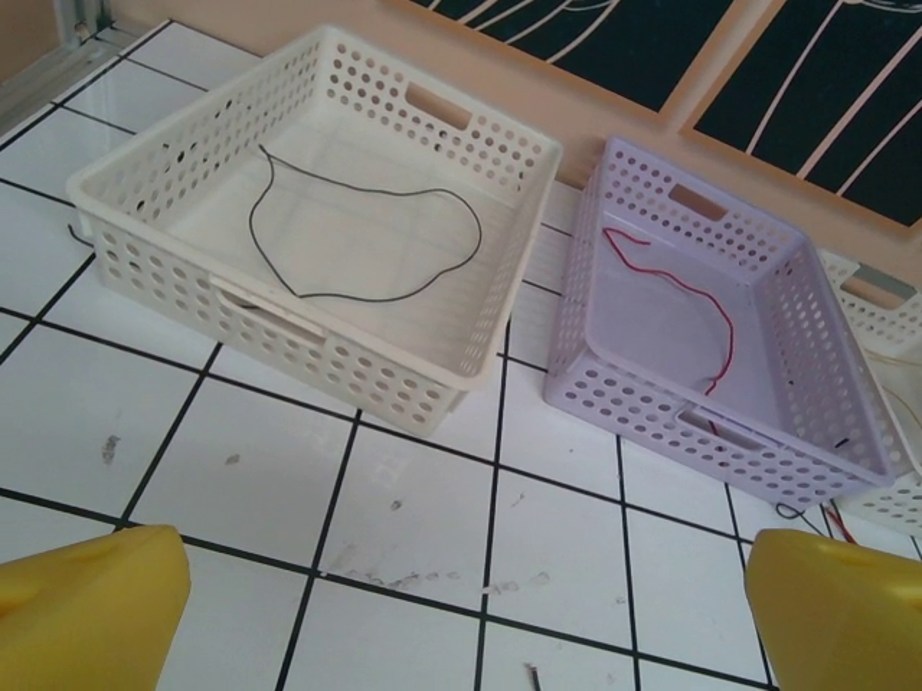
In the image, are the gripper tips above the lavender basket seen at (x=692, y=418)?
No.

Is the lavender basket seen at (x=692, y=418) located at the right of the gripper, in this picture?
yes

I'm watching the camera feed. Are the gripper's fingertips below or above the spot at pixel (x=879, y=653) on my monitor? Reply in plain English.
The gripper's fingertips appear above the spot at pixel (x=879, y=653) in the photo.

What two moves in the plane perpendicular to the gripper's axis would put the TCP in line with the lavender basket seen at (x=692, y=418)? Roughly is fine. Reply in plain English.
Move 167 mm right and 156 mm down.

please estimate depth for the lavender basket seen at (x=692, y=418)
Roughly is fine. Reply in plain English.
Around 412 mm.

